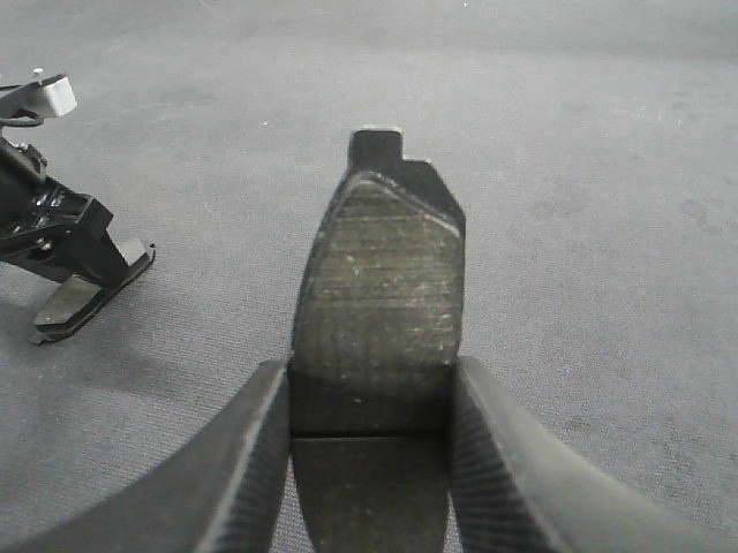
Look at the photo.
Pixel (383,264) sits 11.1cm from the camera.
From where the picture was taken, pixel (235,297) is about 43.0cm away.
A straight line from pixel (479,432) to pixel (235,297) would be 35.5cm long.
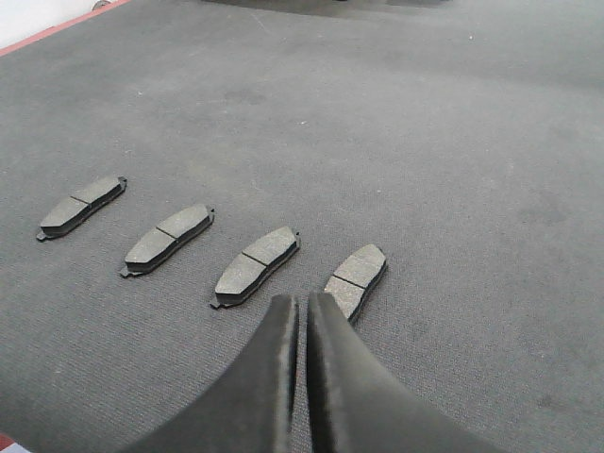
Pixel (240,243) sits 47.2cm from the camera.
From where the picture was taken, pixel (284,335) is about 10.0cm away.
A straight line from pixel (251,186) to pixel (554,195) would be 33.1cm long.
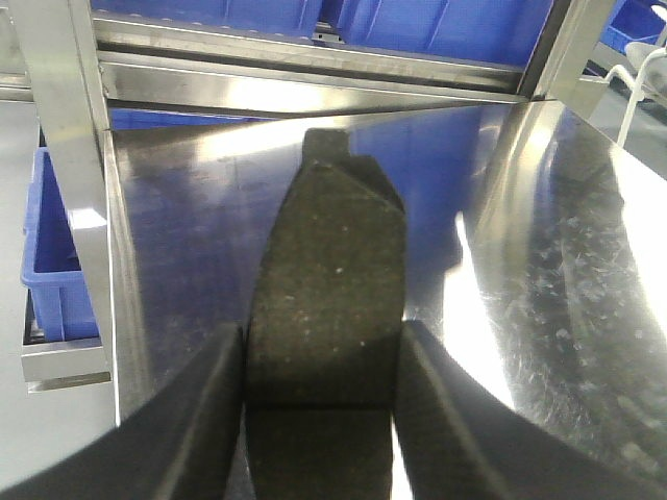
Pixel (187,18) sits 65.2cm from the camera.
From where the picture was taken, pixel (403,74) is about 69.7cm away.
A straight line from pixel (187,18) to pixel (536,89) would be 48.6cm long.
